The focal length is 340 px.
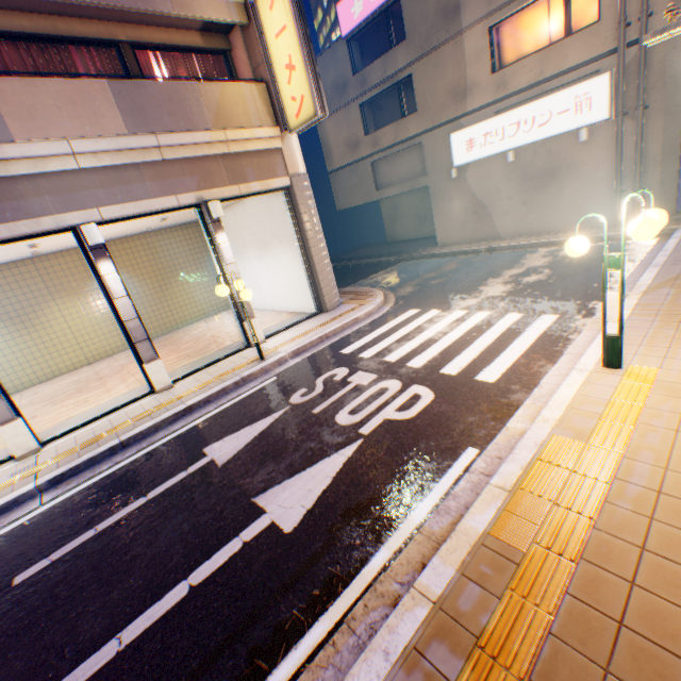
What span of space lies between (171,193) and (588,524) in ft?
32.7

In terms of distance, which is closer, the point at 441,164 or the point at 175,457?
the point at 175,457

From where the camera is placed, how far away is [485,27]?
13688 mm

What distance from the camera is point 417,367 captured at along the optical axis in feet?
23.0

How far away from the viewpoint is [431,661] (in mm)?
2418

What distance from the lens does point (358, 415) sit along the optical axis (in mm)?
5926

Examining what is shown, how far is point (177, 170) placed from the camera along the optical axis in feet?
27.9

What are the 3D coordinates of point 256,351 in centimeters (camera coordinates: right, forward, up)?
(-244, 995, -33)

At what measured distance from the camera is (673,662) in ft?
6.95

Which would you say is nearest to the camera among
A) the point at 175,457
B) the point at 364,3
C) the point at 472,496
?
the point at 472,496

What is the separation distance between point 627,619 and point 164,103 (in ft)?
36.8

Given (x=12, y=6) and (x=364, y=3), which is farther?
(x=364, y=3)

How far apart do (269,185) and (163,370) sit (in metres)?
6.09

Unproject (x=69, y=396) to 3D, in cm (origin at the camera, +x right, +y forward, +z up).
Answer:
(-841, 1058, -174)

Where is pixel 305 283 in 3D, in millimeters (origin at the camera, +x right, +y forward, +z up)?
(-1231, 12125, 2027)

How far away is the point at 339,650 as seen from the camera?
9.14 feet

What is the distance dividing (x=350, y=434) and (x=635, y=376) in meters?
4.12

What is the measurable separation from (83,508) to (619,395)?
26.5 feet

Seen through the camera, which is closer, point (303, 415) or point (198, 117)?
point (303, 415)

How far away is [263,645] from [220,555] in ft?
4.00

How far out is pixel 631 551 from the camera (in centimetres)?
274

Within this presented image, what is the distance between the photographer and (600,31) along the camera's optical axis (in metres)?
11.5

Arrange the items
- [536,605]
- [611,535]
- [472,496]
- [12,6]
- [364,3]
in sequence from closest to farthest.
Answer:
[536,605]
[611,535]
[472,496]
[12,6]
[364,3]
